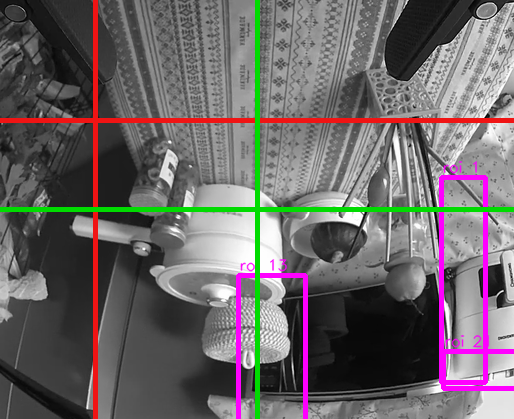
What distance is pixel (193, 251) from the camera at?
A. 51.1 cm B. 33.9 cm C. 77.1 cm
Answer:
A
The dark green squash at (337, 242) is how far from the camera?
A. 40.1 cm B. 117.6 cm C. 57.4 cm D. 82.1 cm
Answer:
C
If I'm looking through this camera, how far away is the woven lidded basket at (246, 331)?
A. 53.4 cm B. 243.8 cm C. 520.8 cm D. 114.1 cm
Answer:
A
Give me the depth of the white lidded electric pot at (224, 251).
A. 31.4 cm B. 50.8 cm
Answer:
B
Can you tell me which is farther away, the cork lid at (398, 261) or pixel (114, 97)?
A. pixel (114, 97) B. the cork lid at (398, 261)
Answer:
B
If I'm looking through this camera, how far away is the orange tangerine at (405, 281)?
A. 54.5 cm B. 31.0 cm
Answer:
A
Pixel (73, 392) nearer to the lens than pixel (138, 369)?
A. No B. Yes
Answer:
B
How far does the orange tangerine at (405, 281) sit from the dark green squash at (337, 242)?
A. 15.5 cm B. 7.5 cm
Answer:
A
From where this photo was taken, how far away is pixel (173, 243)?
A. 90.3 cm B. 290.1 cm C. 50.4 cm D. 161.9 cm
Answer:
C
